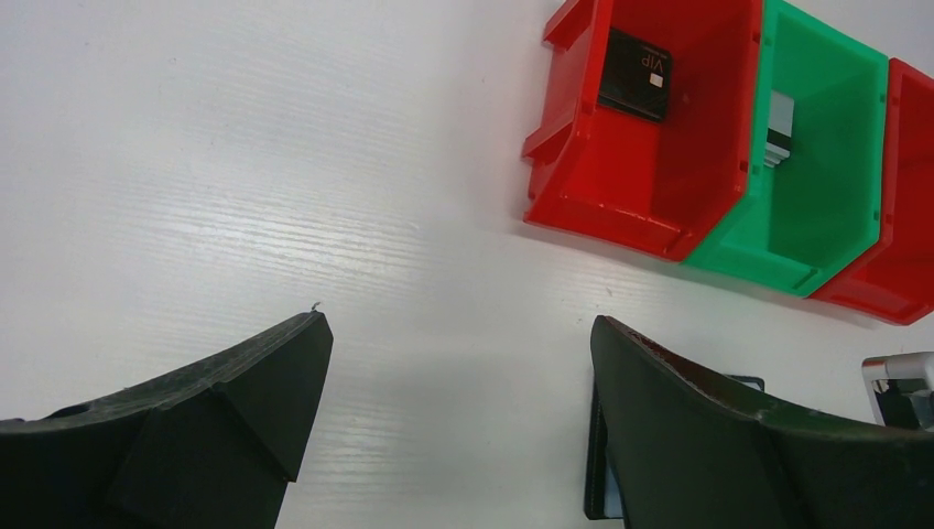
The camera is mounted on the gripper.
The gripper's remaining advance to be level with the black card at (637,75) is 26 cm.
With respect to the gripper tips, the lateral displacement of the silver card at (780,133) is 25 cm to the right.
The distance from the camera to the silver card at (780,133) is 39 cm.
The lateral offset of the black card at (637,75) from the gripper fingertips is 12 cm to the right.
